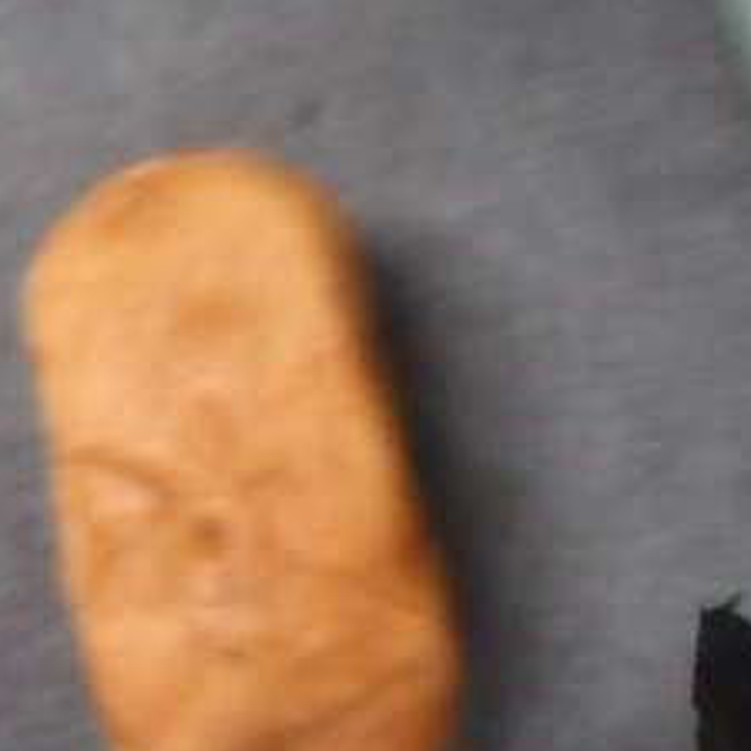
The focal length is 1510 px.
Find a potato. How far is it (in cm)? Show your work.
Pixel: (236, 477)
Opposite edges: (55, 537), (406, 449)
Size in the image = √((406 − 55)² + (537 − 449)²) = 362 px
Physical size ≈ 4.7 cm
Depth = focal length × physical size ÷ size in the image = 1510 × 4.7 ÷ 362 = 19.6 cm
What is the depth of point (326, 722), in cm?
19.1
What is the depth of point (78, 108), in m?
0.248
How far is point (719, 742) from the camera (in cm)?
11.4
